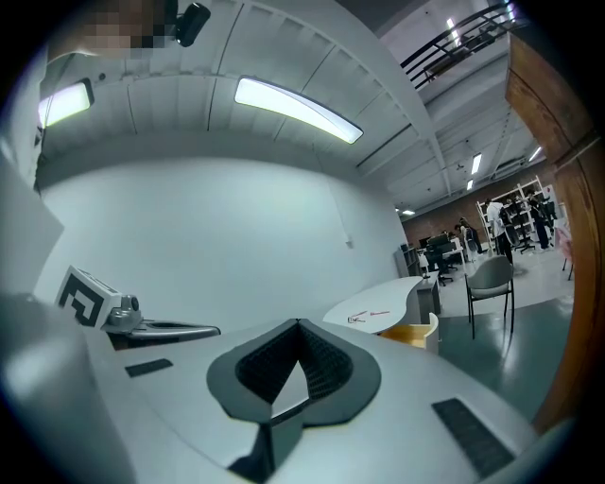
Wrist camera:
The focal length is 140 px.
Input: Give the 3D distance separating the table located at <378, 307> and pixel <354, 181>.
A) 183 cm
B) 91 cm
Output: A)
Input: What's the range from the camera to the table located at <378, 307>?
A) 169 cm
B) 84 cm
Output: B)
Input: What is the distance between the camera and pixel <333, 311>?
A) 50 cm
B) 104 cm
C) 217 cm
D) 453 cm
Output: B)
Input: Let me know the depth of pixel <319, 282>.
A) 117 cm
B) 193 cm
Output: A)
Input: How far back from the lens is pixel <281, 191>?
A) 13 cm
B) 122 cm
C) 57 cm
D) 27 cm
Output: B)
Input: Need depth of pixel <174, 187> from the camera.
A) 75 cm
B) 50 cm
C) 113 cm
Output: A)
Input: Tell me how far into the scene pixel <354, 181> sits, measured from the camera.
A) 391 cm
B) 197 cm
Output: B)
Input: Straight-line distance, pixel <319, 282> to pixel <281, 191>?
A) 85 cm
B) 356 cm
C) 726 cm
D) 174 cm
Output: A)
